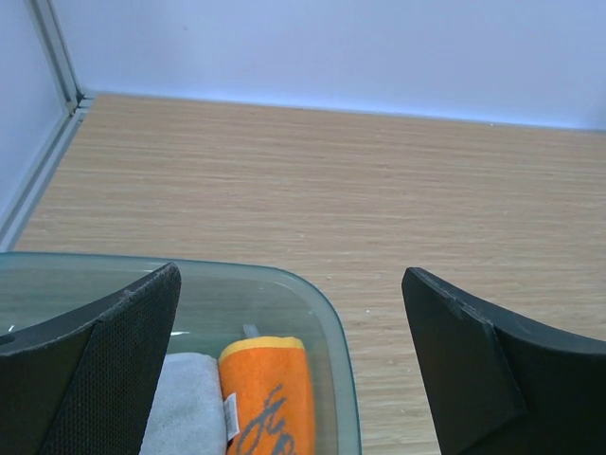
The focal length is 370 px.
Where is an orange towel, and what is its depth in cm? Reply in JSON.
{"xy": [263, 370], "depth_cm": 30.0}
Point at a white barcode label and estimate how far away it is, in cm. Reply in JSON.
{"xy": [230, 405], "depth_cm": 28.6}
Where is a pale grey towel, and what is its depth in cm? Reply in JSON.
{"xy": [186, 422], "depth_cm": 26.7}
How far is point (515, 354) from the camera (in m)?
0.075
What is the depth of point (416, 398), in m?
0.368
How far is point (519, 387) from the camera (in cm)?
7.4
